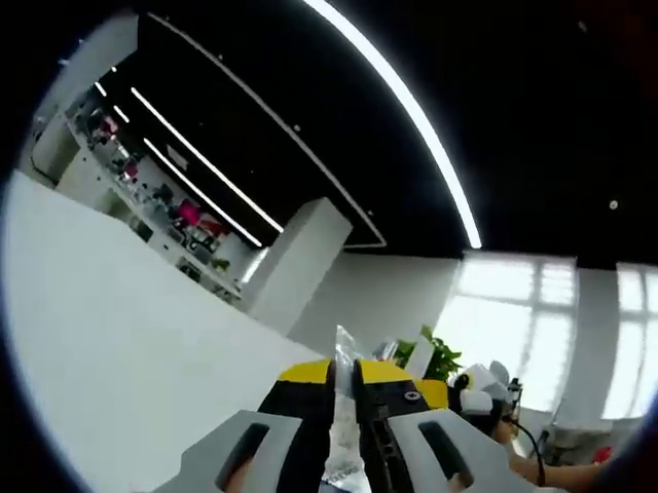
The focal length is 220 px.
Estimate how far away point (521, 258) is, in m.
2.004
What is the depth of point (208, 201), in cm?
422.5
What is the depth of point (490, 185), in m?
1.745
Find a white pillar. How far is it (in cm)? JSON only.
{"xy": [302, 254], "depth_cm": 295.6}
